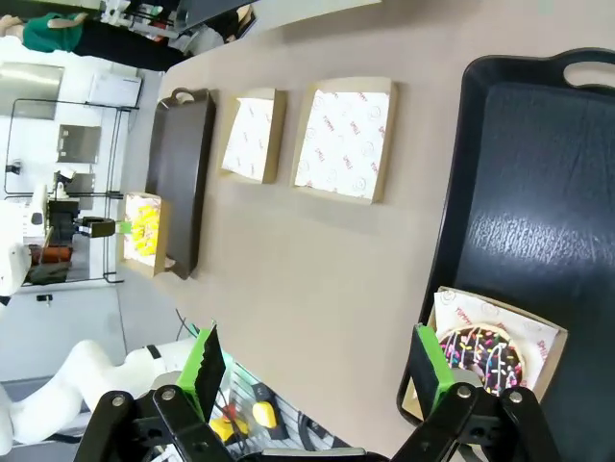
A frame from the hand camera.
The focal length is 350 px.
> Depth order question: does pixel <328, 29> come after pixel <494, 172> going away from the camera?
yes
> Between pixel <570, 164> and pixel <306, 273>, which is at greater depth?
pixel <306, 273>
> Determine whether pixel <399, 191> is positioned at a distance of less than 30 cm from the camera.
no
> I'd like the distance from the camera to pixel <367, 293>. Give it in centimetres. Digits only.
41.2
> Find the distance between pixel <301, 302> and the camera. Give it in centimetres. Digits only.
48.9
